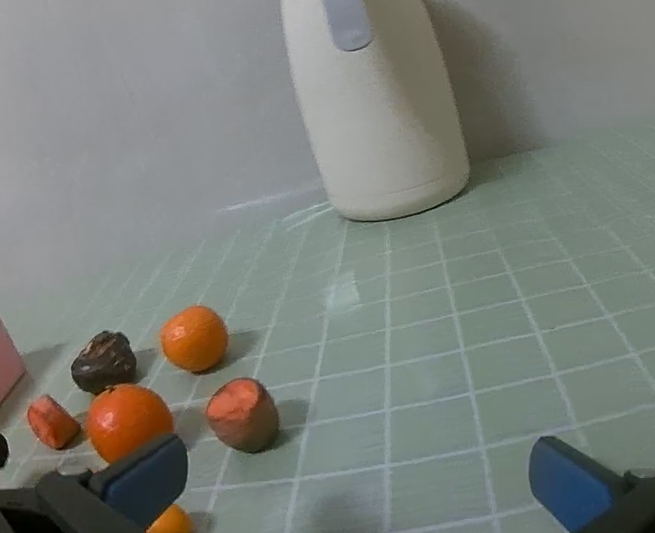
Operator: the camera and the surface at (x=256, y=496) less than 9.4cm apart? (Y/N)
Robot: N.
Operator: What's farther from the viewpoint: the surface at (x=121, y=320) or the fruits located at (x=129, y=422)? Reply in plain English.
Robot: It's the surface at (x=121, y=320).
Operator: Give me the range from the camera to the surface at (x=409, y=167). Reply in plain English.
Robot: It's about 40.4cm away.
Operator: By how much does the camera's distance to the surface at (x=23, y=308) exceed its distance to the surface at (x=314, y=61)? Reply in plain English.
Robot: Depth difference is 16.6cm.
